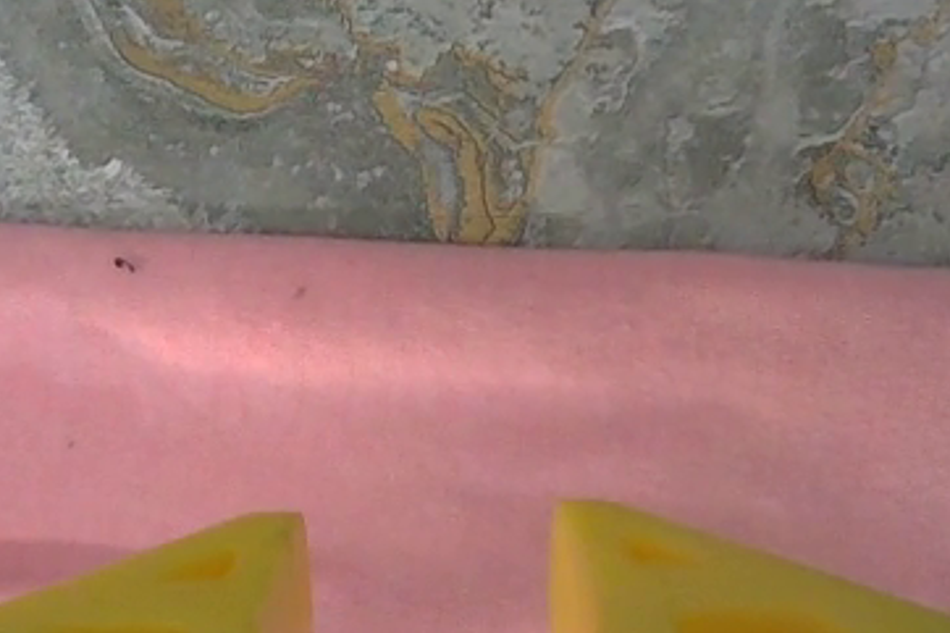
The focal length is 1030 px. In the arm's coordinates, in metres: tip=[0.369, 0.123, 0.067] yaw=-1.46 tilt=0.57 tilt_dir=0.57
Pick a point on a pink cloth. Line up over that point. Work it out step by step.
Pink cloth: at (415, 379)
Spot straight below the gripper: (526, 446)
Gap right in the image: about -0.015 m
Gap up in the image: about 0.009 m
Image right, in the arm's axes = (cos(yaw), sin(yaw)) = (cos(-1.46), sin(-1.46)) = (0.111, -0.994)
Image up, in the arm's axes = (-sin(yaw), cos(yaw)) = (0.994, 0.111)
Move = gap right * image right + gap up * image up = -0.015 * (0.111, -0.994) + 0.009 * (0.994, 0.111) = (0.007, 0.016) m
Goal = tip + move = (0.369, 0.123) + (0.007, 0.016) = (0.376, 0.139) m
Length of the move = sqrt(0.007^2 + 0.016^2) = 0.017 m
Lined up to begin with (within 0.02 m)? 0.017 < 0.02, so yes
